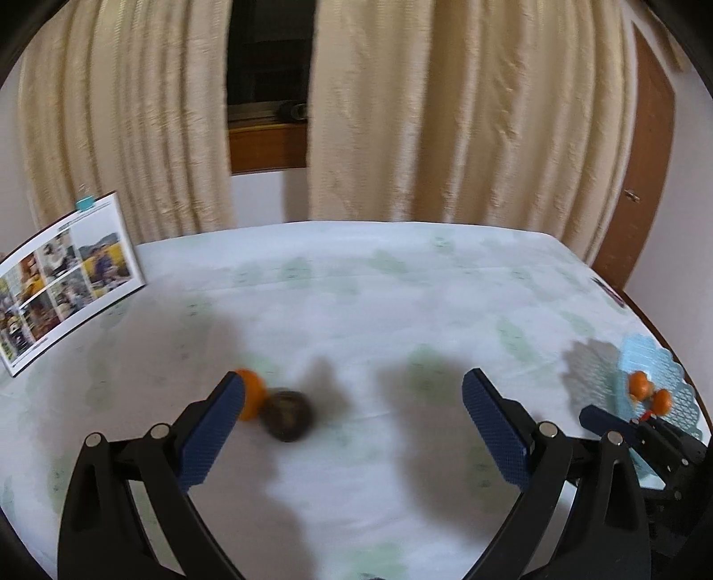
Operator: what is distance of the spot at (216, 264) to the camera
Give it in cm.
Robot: The depth is 35.4 centimetres.
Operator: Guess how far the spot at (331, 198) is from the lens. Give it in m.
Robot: About 0.629 metres.
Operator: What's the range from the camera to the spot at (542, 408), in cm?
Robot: I'd estimate 20.6 centimetres.
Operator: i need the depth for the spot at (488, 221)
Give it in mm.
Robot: 676 millimetres from the camera.
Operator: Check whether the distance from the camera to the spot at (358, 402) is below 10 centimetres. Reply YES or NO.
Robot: NO
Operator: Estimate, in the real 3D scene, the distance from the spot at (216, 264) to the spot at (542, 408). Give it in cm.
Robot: I'd say 43.9 centimetres.
